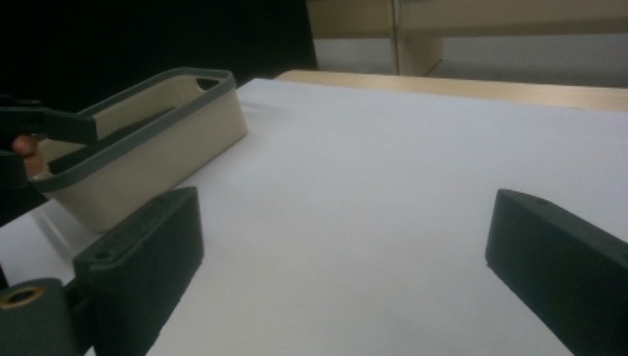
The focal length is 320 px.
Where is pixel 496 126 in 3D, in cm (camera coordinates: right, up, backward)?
(20.9, 5.8, -36.5)

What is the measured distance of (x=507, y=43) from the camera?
2163mm

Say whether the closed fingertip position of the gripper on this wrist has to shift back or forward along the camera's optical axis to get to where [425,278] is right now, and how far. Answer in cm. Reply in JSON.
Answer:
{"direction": "forward", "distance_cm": 12.6}

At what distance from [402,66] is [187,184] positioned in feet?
5.523

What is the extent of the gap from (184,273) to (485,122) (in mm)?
388

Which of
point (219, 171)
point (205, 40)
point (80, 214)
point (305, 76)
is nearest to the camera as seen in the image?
point (80, 214)

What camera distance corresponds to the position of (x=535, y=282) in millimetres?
78

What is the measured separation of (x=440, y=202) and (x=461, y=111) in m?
0.168

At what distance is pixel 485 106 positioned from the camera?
1.329 feet

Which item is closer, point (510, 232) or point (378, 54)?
point (510, 232)

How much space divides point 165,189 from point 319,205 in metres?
0.212

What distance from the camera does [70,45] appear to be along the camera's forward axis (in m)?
1.008

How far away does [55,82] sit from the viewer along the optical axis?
1.023 meters

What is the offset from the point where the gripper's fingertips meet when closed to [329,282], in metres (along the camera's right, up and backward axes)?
(0.004, -0.076, -0.142)

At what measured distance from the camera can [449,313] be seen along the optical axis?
214mm

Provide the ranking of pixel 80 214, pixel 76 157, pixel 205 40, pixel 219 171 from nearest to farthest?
pixel 80 214 < pixel 219 171 < pixel 76 157 < pixel 205 40

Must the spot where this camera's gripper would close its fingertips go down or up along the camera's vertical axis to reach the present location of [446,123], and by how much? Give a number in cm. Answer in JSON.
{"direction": "up", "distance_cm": 7.3}

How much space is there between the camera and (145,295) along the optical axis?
6.5 cm

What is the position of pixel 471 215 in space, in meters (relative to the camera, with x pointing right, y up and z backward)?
(0.135, -0.032, -0.274)

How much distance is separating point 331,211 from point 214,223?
0.127m

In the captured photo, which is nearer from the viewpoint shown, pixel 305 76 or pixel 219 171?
pixel 219 171

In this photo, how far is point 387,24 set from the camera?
1.715 meters

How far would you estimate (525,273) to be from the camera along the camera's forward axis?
0.081 metres

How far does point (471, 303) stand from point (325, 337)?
0.102 meters

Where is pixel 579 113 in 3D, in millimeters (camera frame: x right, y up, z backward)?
(292, 71, -350)

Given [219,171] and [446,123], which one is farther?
[219,171]

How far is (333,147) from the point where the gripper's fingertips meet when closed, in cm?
29.7
